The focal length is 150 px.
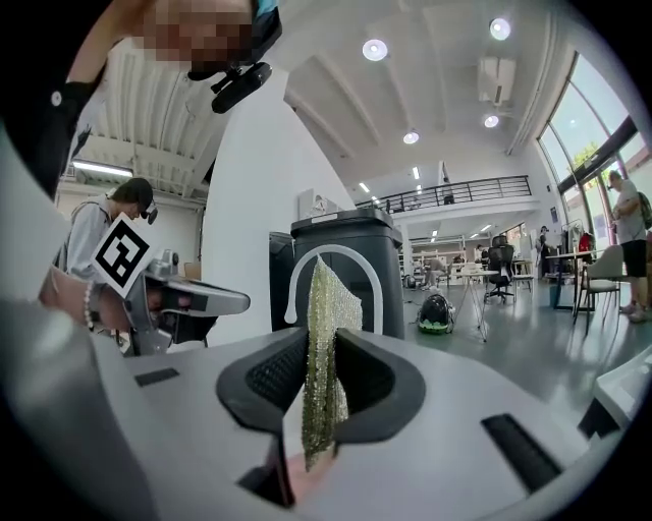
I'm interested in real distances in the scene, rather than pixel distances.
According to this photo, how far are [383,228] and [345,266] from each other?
23.4cm

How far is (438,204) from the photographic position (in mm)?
4328

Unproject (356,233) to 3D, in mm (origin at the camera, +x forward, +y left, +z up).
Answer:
(657, -132, 94)

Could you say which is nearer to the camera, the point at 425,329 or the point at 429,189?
the point at 425,329

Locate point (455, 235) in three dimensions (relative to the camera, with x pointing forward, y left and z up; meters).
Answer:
(4.380, -4.518, 0.676)

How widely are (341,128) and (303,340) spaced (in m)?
5.50

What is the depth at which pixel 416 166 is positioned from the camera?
437.6 centimetres

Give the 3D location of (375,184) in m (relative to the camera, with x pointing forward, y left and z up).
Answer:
(5.315, -1.859, 2.641)

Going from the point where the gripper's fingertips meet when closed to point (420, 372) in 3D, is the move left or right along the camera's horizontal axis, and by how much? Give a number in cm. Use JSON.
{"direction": "right", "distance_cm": 4.6}

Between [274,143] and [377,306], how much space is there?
0.91 meters

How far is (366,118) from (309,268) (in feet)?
16.57

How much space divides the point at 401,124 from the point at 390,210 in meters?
3.00

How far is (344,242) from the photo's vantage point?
672mm

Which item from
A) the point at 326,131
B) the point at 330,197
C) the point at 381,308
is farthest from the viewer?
the point at 326,131

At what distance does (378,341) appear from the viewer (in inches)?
3.13

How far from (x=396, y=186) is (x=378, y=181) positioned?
0.73m

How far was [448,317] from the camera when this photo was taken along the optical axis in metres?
1.32

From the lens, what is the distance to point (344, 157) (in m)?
4.90

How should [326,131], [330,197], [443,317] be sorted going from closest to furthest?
1. [443,317]
2. [330,197]
3. [326,131]

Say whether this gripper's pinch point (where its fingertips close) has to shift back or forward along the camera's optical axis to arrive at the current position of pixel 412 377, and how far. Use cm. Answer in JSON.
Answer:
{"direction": "back", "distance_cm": 5.9}

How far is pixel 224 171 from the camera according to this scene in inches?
19.67

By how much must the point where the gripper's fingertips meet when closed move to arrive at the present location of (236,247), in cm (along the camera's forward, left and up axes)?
(43.2, 33.2, 8.1)

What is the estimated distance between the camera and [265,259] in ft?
2.09

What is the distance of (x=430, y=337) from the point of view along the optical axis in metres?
1.32

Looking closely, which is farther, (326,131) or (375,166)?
(375,166)

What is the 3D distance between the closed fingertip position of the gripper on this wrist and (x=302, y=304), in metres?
0.69
